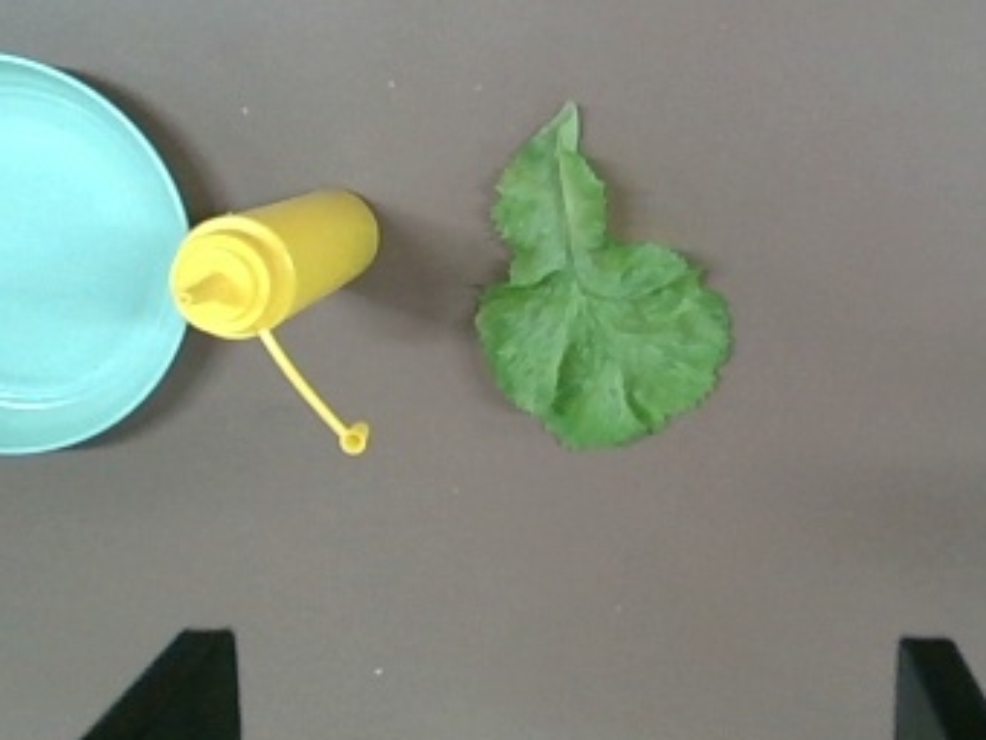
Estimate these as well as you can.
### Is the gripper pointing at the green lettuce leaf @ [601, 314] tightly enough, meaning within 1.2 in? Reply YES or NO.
YES

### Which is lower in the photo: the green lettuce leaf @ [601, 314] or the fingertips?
the fingertips

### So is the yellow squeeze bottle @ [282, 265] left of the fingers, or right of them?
left

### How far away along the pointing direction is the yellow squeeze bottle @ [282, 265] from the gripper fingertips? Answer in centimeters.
26.9

